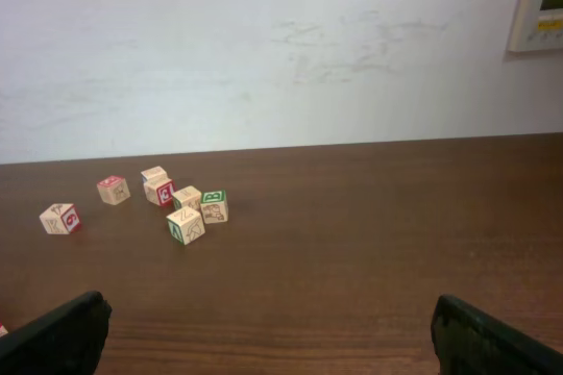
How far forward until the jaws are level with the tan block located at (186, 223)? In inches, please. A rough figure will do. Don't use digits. ten inches
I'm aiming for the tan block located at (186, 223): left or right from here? left
